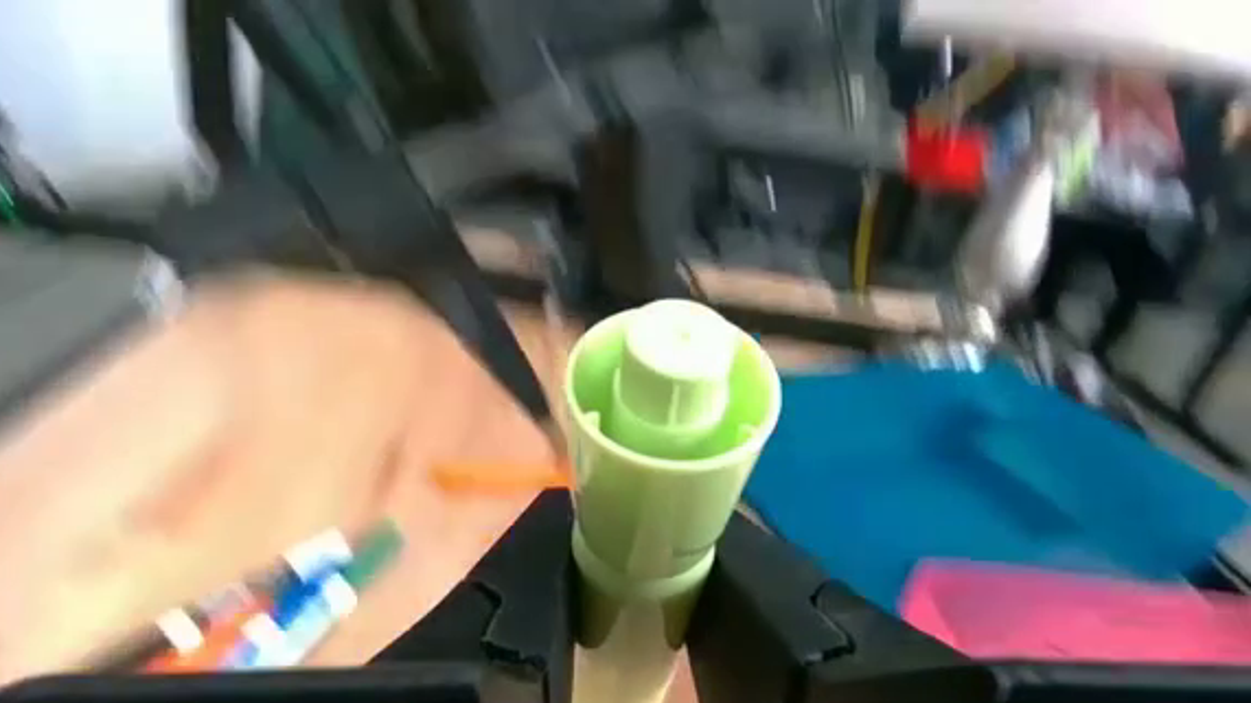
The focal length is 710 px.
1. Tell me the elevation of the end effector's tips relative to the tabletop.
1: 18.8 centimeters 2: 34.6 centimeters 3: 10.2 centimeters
1
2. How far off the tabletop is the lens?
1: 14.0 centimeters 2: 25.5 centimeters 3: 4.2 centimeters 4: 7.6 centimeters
2
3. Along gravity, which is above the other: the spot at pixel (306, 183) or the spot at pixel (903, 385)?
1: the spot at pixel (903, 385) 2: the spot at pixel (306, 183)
2
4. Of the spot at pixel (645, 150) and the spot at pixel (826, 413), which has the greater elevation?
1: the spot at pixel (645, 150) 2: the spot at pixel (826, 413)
1
